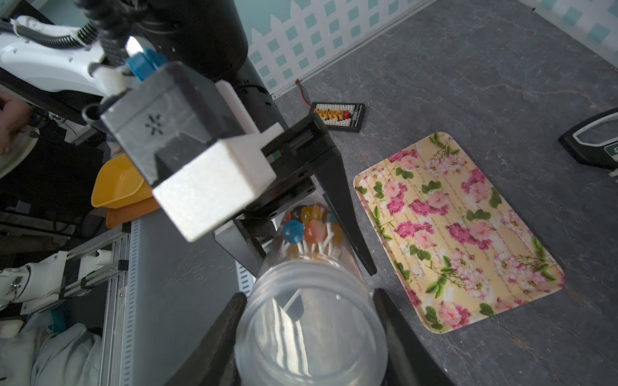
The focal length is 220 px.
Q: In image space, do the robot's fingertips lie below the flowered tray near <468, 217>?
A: yes
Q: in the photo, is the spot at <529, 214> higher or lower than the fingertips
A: higher
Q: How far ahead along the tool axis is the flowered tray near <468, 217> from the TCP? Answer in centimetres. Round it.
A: 26
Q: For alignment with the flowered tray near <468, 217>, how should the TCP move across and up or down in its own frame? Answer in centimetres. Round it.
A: 29 to the right, then 13 down
